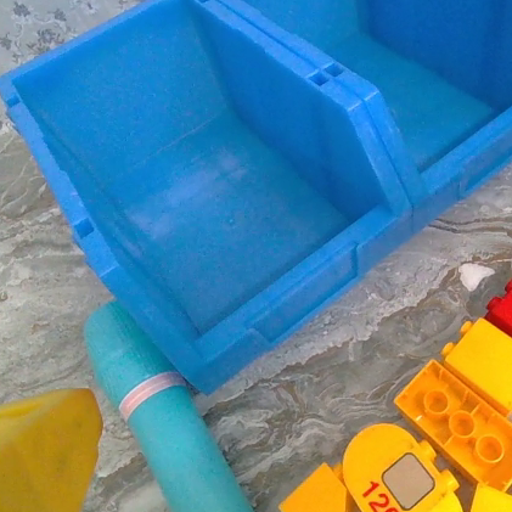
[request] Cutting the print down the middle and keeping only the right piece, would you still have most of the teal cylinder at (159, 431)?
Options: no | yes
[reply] no
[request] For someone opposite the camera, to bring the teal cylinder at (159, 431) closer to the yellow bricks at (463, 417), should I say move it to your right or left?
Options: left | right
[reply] left
